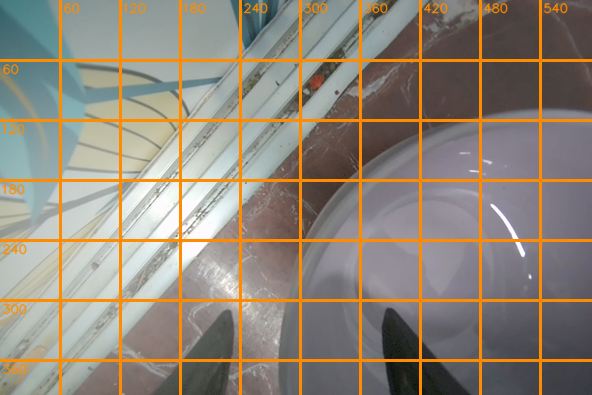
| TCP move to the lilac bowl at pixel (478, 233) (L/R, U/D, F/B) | right: 9 centimeters, up: 1 centimeter, forward: 4 centimeters |
